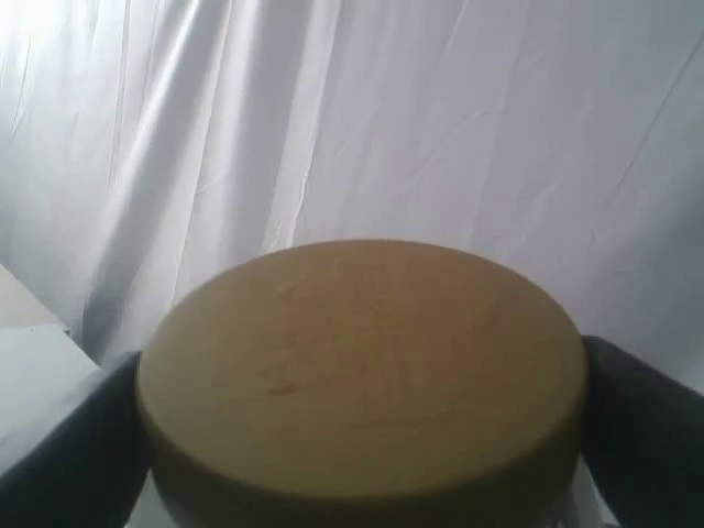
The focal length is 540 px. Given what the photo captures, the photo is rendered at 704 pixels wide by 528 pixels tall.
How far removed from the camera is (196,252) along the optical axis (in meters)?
0.932

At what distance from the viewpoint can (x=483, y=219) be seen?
608mm

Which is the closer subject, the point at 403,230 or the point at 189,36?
the point at 403,230

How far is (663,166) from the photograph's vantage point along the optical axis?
19.63 inches

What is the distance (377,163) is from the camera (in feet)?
2.298

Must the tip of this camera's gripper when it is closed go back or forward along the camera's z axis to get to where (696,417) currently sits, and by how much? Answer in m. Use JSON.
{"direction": "back", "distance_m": 0.038}

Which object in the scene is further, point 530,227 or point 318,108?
point 318,108

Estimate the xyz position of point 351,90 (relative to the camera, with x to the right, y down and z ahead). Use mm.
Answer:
(1, -202, 728)

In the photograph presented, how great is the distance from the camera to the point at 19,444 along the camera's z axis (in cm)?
8.2

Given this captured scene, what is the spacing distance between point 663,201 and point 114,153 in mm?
984

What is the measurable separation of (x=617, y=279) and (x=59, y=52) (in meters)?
1.273

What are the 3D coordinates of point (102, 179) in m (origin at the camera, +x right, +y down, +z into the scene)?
(-0.516, -0.128, 1.135)

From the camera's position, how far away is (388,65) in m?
0.690

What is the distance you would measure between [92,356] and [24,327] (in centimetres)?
21.9

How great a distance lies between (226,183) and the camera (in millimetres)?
886

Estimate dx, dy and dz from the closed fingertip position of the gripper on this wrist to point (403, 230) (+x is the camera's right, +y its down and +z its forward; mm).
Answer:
(64, -47, 554)

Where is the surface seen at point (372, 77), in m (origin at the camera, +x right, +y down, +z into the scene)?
(0.028, -0.213, 0.706)

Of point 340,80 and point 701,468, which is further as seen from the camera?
point 340,80

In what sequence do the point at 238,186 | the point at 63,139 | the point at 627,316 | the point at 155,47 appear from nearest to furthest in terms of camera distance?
the point at 627,316
the point at 238,186
the point at 155,47
the point at 63,139

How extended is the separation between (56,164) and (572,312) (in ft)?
3.880

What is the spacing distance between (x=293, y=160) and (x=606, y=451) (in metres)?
0.722

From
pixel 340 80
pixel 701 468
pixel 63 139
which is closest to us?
pixel 701 468

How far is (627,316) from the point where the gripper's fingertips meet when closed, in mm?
475

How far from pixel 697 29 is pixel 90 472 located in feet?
1.876

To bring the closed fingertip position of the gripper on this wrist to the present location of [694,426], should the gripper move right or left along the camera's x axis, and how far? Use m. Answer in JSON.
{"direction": "right", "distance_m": 0.049}

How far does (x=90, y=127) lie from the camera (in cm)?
116.8

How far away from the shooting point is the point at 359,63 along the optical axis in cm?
72.0
